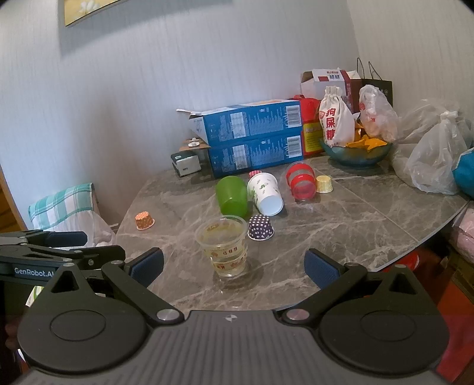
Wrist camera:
the white printed paper cup located at (262,187) real-world length: 10cm
width across the white printed paper cup located at (262,187): 6cm
range to the white printed paper cup located at (262,187): 45cm
measured depth of the orange dotted cup located at (144,221): 50cm
